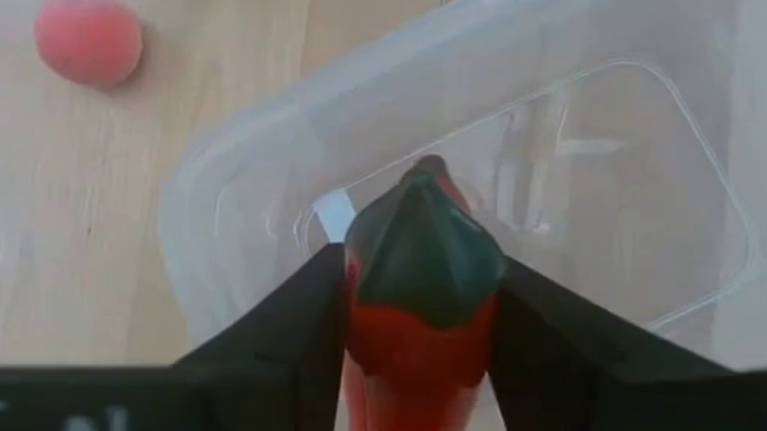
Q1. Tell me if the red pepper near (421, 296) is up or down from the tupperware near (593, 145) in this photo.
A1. down

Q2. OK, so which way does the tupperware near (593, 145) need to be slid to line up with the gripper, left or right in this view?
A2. left

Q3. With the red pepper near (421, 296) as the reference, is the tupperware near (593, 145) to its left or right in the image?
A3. right

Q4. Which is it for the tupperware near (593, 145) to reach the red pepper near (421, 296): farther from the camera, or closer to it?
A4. closer

